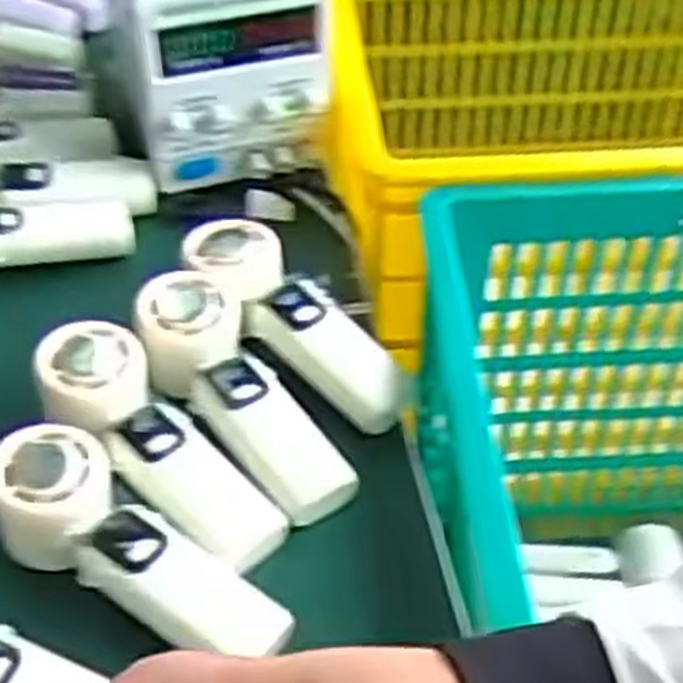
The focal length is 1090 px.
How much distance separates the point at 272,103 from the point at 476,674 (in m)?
0.526

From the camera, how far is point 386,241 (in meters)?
0.744

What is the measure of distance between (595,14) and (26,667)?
904 millimetres

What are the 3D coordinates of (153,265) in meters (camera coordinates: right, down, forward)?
(-0.128, -0.051, 0.739)

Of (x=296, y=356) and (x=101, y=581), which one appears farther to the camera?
(x=296, y=356)

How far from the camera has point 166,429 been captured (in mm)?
578

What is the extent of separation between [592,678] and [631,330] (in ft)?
1.687

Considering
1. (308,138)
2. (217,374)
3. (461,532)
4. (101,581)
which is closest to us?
(101,581)

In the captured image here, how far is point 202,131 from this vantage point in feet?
2.446

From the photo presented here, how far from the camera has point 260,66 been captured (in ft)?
2.388

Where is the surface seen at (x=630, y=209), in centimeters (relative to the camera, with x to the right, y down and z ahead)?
(18.6, -8.5, 71.1)

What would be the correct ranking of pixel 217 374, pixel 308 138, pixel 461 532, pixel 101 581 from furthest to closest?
pixel 308 138, pixel 461 532, pixel 217 374, pixel 101 581

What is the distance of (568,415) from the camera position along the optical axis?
85.1 centimetres

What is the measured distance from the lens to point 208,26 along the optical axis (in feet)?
2.329

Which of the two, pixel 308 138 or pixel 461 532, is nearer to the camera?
pixel 461 532

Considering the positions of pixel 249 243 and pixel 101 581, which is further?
pixel 249 243

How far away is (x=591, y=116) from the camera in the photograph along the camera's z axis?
120.5cm

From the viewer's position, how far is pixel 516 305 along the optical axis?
2.492 ft

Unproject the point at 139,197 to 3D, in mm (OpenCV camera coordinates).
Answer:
(-142, -101, 768)

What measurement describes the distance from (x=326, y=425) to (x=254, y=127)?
0.822 feet

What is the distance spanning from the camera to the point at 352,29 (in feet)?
3.553

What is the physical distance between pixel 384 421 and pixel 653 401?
1.063 feet

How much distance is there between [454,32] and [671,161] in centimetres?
49.1
